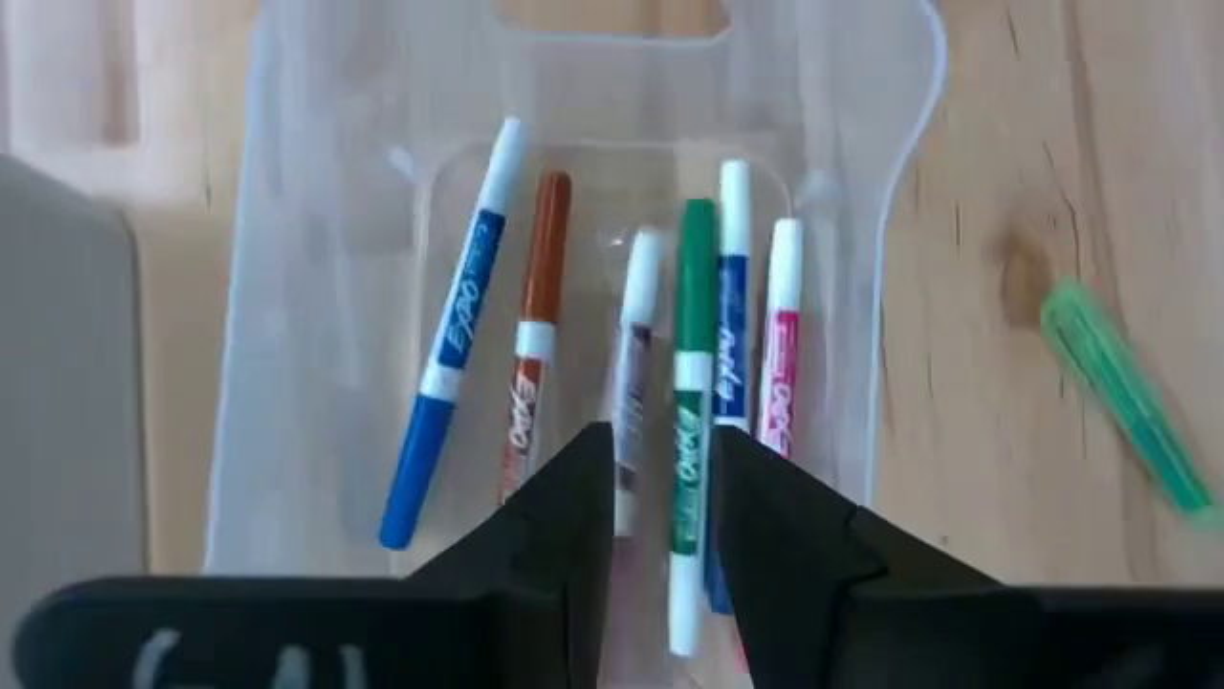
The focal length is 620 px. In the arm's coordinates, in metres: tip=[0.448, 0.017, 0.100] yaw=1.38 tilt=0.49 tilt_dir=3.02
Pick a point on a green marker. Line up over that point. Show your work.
Green marker: pixel (689, 385)
Where the gripper would land: (661, 451)
Error right in the image ≈ 0.008 m
Error up in the image ≈ 0.020 m
Image right, in the arm's axes = (cos(yaw), sin(yaw)) = (cos(1.38), sin(1.38)) = (0.190, 0.982)
Image up, in the arm's axes = (-sin(yaw), cos(yaw)) = (-0.982, 0.190)
Move = error right × image right + error up × image up = 0.008 × (0.190, 0.982) + 0.020 × (-0.982, 0.190) = (-0.018, 0.012) m
Goal = tip + move = (0.448, 0.017) + (-0.018, 0.012) = (0.430, 0.029) m
Distance to move = √((-0.018)² + 0.012²) = 0.022 m
Lined up to begin with (within 0.02 m)? 0.022 ≥ 0.02, so no
